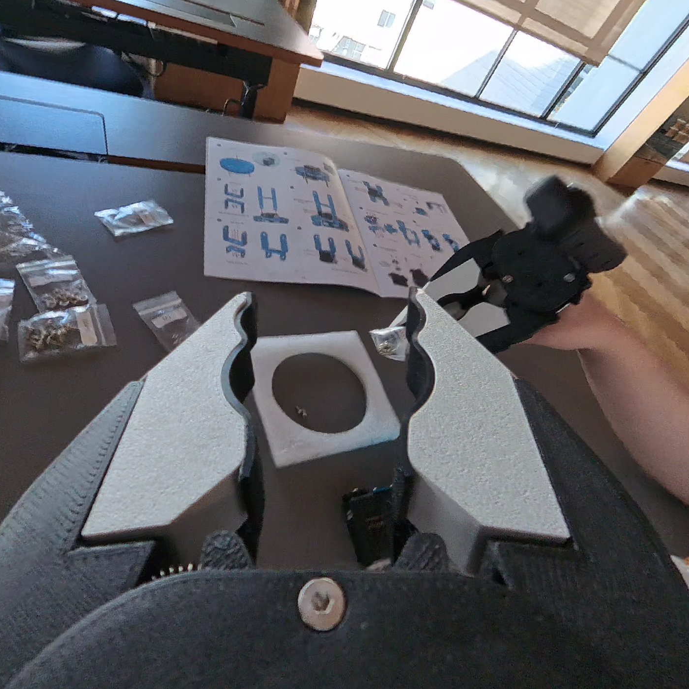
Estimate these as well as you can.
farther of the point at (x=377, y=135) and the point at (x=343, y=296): The point at (x=377, y=135).
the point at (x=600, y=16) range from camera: 3.87 m.
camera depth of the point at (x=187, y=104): 2.67 m.
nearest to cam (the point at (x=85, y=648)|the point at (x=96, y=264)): The point at (x=85, y=648).
